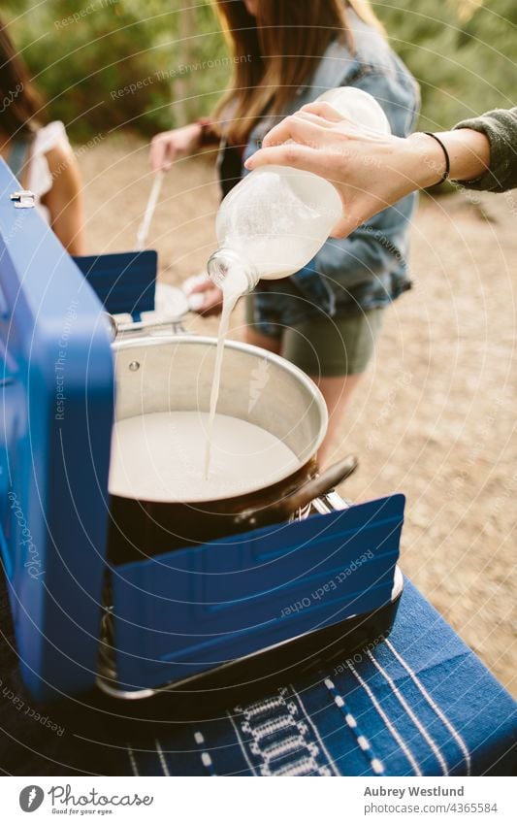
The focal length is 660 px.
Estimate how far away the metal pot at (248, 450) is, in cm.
64.8
